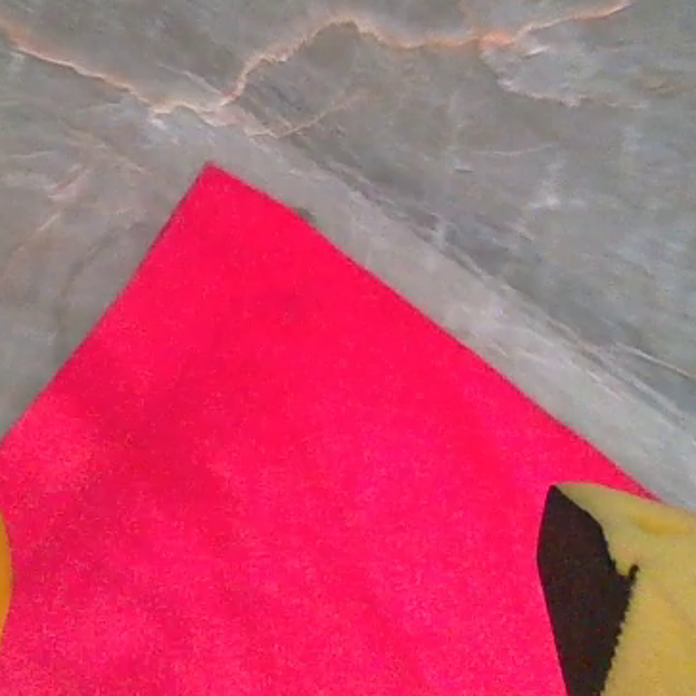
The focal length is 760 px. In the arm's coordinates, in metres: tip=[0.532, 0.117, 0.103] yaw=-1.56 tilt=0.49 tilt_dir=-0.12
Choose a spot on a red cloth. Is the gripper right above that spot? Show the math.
Red cloth: pixel (267, 495)
Going straight down, the gripper lands at: (250, 409)
Offset right in the picture: about 0.004 m
Offset up in the picture: about -0.020 m
Picture right, in the arm's axes = (cos(yaw), sin(yaw)) = (cos(-1.56), sin(-1.56)) = (0.011, -1.000)
Picture up, in the arm's axes = (-sin(yaw), cos(yaw)) = (1.000, 0.011)
Move = offset right * picture right + offset up * picture up = 0.004 * (0.011, -1.000) + (-0.020) * (1.000, 0.011) = (-0.020, -0.004) m
Goal = tip + move = (0.532, 0.117) + (-0.020, -0.004) = (0.512, 0.113) m
Length of the move = sqrt((-0.020)^2 + (-0.004)^2) = 0.02040 m
Lined up (within 0.02 m)? 0.02040 >= 0.02, so no
